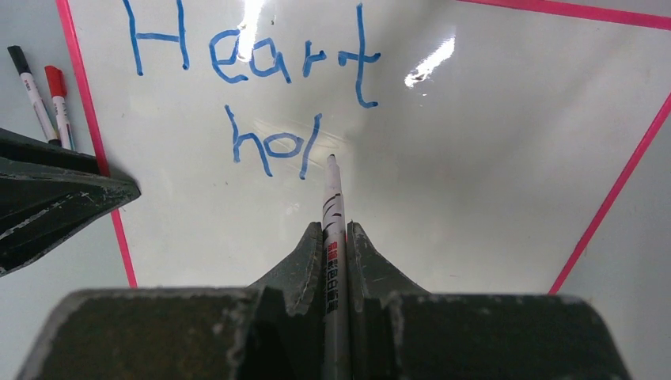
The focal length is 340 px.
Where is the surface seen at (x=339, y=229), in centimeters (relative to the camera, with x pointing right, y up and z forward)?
(0.1, -1.4, 12.8)

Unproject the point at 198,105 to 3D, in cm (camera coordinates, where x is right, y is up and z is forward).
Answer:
(-8.5, 5.2, 20.6)

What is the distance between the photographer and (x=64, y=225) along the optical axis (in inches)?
8.31

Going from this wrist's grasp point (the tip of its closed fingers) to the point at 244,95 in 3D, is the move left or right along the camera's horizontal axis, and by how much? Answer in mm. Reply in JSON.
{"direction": "left", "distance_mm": 56}

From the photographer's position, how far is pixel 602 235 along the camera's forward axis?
0.812 ft

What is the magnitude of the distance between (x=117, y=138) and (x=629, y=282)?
402 millimetres

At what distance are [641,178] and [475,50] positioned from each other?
0.148 metres

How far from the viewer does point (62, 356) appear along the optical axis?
3.1 cm

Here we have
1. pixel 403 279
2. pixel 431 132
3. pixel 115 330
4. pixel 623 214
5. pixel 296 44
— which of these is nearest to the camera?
pixel 115 330

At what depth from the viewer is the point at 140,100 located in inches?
8.10

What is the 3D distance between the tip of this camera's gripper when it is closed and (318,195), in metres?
0.089

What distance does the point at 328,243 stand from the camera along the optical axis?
0.115 m

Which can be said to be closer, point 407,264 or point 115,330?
point 115,330

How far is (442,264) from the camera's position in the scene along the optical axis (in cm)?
26.4

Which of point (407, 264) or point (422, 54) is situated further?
point (407, 264)

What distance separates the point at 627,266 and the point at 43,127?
1.880 ft

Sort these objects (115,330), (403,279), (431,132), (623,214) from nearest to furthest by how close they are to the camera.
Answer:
1. (115,330)
2. (403,279)
3. (431,132)
4. (623,214)

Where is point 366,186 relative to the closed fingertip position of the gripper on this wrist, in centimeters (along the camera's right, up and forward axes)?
(2.0, 2.0, 8.2)

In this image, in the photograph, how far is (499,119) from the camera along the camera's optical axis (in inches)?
8.12

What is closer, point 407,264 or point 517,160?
point 517,160

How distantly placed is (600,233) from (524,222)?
0.060 metres

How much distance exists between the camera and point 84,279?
0.330 metres

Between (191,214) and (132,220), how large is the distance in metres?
0.047

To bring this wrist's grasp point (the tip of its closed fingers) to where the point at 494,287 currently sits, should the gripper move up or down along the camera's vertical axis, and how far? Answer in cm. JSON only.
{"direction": "down", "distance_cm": 6.1}

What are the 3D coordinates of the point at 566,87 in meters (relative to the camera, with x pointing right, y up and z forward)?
(0.132, 0.060, 0.196)

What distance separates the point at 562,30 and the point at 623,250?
0.600 feet

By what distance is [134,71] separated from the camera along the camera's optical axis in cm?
19.7
